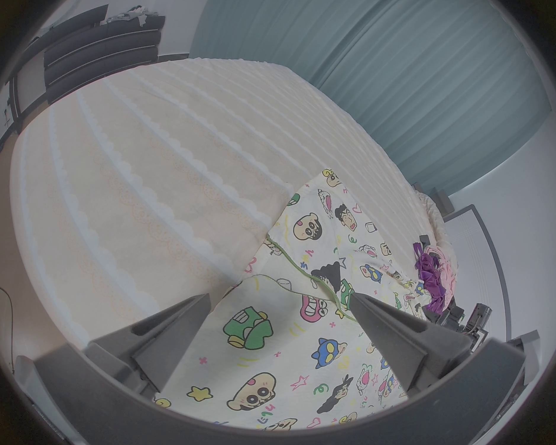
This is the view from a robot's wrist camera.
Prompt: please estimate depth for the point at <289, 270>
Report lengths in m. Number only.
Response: 0.183

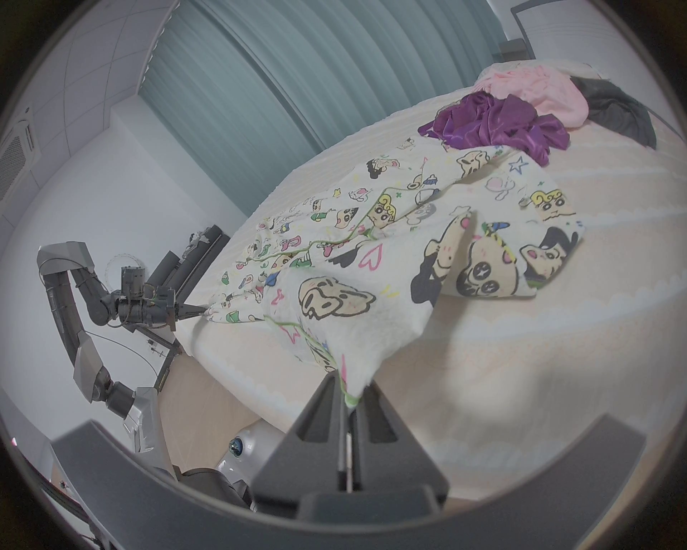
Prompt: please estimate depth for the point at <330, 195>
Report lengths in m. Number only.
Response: 0.374

